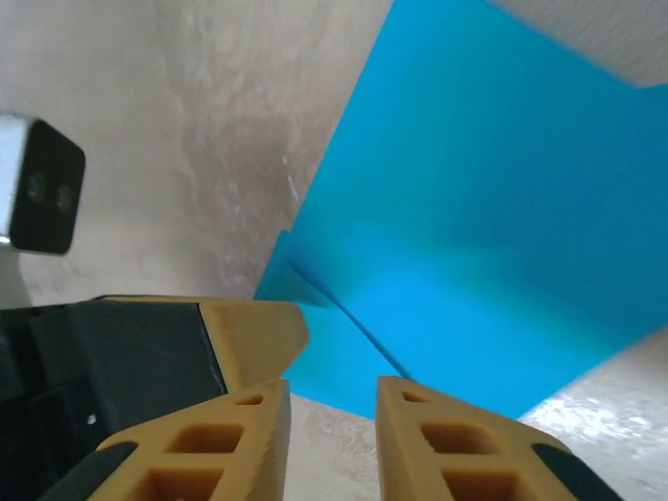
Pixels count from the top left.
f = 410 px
1. Which sits further from the lens, the point at [193, 388] or the point at [319, 161]?
point at [319, 161]
2. What depth does the camera see the point at [180, 383] at in mm?
112
3. Estimate the distance that separates the point at [109, 358] and the point at [473, 367]. (in mm)
104
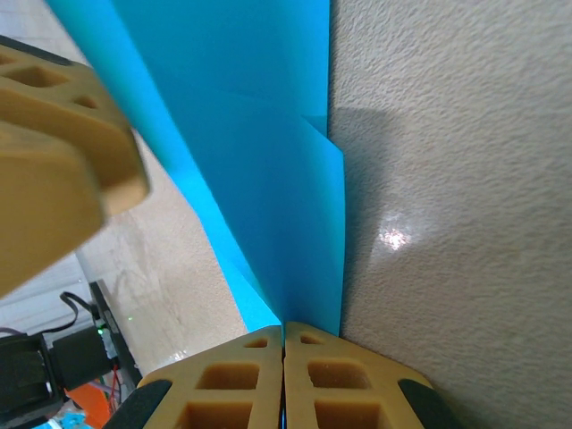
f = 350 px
4. Which sits further from the lens, the point at [131, 351] or the point at [376, 118]?
point at [131, 351]
5. What depth does the camera see the point at [100, 104] at in mm?
71
6. Estimate the distance that separates the point at [131, 351] and the point at [376, 118]. (in mm)
414
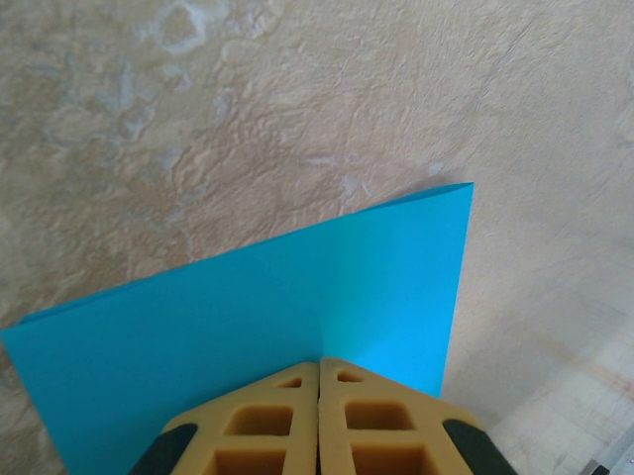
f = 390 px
7. Which sits further from the lens, the point at [546, 268] or the point at [377, 351]?
point at [546, 268]
8. What depth does the camera see the point at [79, 388] at in mm?
61
9. Estimate the distance that separates the point at [292, 52] and the point at [546, 268]. (in mm)
141
